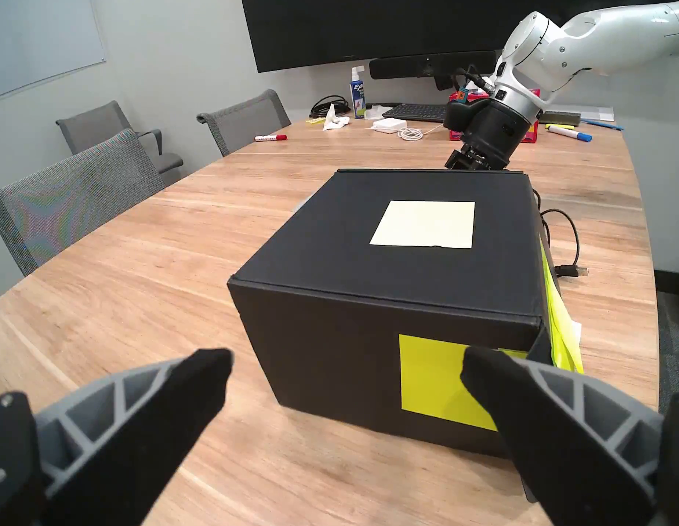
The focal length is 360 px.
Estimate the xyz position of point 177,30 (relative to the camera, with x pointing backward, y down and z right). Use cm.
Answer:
(-179.5, -128.1, -90.1)

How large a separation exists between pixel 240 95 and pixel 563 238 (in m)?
1.819

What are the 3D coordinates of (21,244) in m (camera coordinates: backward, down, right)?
(-0.752, -0.042, -0.758)

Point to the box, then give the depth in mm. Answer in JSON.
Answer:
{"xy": [391, 263], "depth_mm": 249}

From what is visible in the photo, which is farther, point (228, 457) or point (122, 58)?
point (122, 58)

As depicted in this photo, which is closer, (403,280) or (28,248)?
(403,280)

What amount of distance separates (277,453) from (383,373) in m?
0.133

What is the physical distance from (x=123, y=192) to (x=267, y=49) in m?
0.958

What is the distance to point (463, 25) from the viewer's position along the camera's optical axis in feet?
3.627

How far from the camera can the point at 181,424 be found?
0.278 feet

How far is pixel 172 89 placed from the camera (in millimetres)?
2054

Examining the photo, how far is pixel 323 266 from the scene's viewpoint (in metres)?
0.259

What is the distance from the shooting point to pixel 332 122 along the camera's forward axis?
1.294 meters

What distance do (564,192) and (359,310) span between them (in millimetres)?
585

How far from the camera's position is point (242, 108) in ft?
4.322

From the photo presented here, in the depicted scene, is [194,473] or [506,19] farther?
[506,19]

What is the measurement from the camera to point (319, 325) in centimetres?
24.7

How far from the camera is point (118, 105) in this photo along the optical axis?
7.470ft
